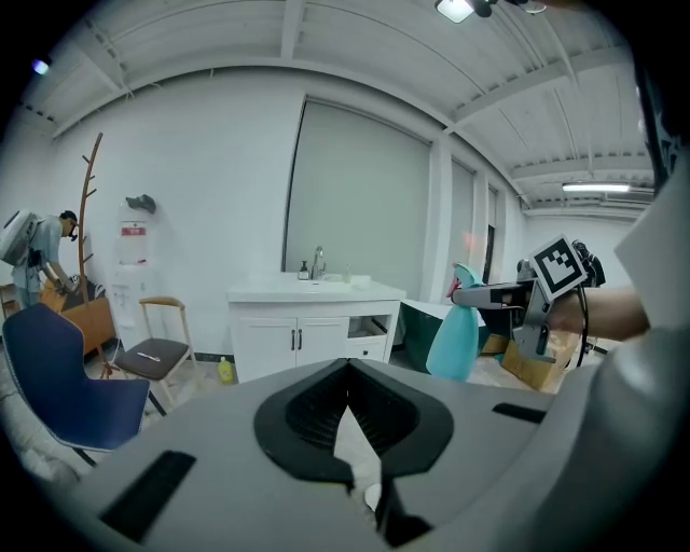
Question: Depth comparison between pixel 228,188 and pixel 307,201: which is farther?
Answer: Pixel 307,201

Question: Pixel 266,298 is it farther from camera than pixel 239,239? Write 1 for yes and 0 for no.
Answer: 0

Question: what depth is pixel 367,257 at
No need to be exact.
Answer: 158 cm

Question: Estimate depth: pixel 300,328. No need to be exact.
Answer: 82 cm

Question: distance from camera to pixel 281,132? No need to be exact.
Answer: 100 cm

